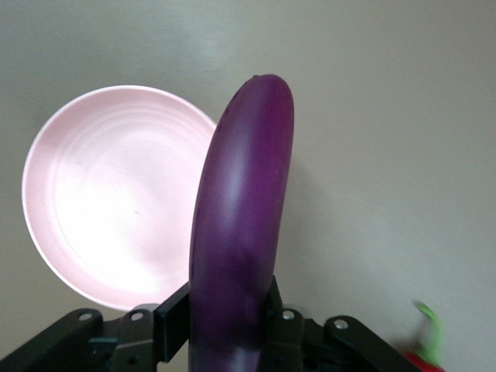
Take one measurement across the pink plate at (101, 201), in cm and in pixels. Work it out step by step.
Physical size ≈ 19.4 cm
Opposite edges: (91, 300), (130, 86)
Size in the image = √((130 - 91)² + (300 - 86)²) = 218 px
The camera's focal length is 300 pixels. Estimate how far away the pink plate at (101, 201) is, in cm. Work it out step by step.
Distance = focal length · physical size / size in the image = 300 · 19.4 / 218 = 26.7 cm
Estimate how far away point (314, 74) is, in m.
0.268
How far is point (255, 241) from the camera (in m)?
0.113
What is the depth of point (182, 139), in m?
0.272
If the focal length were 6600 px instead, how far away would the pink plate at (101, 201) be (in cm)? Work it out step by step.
Distance = focal length · physical size / size in the image = 6600 · 19.4 / 218 = 587.3 cm
